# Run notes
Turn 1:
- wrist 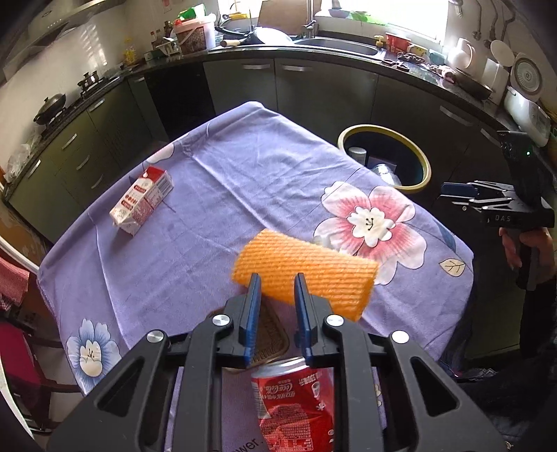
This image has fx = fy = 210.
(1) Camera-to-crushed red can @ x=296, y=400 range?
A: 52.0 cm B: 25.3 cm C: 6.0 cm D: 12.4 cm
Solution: D
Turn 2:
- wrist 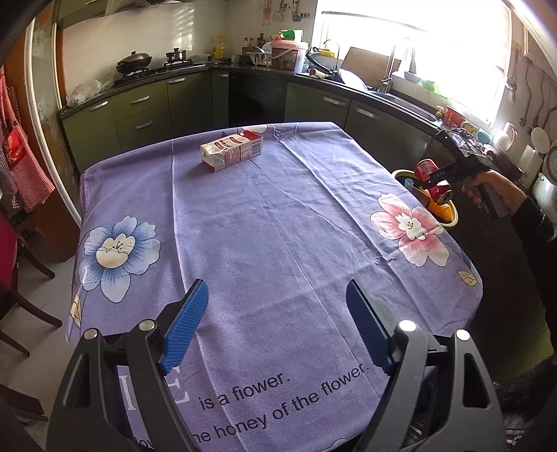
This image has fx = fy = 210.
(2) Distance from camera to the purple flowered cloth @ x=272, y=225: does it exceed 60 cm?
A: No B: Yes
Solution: A
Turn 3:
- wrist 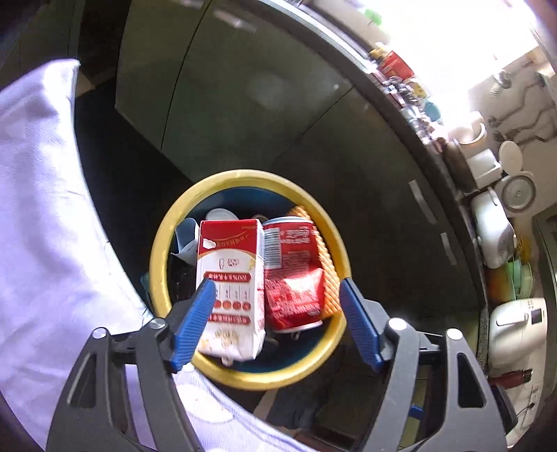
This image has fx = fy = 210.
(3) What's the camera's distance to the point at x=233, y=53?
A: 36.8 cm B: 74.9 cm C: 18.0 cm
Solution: A
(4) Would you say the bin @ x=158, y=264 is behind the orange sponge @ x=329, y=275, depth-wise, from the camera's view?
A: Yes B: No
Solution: B
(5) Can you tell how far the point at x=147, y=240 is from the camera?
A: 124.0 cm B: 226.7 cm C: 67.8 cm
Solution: C
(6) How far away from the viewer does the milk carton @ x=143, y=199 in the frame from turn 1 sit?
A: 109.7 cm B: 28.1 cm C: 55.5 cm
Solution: B
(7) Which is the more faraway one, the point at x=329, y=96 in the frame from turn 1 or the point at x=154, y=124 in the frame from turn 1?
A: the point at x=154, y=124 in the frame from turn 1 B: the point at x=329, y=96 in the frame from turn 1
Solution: A
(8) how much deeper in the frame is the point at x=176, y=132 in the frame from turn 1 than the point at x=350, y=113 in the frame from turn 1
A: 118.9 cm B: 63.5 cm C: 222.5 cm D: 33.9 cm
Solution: B
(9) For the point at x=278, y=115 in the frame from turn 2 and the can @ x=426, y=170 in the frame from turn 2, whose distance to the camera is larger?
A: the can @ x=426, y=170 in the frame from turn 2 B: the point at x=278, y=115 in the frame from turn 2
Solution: B
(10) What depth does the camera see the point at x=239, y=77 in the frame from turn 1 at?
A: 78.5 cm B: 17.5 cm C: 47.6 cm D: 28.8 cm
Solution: A
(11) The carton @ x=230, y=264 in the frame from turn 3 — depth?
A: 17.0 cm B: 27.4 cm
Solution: A
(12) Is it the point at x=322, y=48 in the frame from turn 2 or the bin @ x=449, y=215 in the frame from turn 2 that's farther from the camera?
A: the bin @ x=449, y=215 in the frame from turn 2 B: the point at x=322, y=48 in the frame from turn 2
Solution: B
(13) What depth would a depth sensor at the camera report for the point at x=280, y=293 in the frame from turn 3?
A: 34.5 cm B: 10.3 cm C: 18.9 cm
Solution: C
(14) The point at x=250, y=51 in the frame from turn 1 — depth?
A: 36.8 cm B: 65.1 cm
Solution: B
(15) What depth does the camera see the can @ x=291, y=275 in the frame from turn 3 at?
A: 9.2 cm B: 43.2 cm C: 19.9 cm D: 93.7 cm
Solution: C
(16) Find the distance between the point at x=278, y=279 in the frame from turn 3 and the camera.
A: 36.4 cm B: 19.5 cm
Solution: B
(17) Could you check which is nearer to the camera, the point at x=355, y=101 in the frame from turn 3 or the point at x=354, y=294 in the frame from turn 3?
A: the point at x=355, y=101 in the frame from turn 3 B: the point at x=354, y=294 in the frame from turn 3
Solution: B
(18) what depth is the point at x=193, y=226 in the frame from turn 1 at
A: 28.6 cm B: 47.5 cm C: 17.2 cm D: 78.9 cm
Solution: A
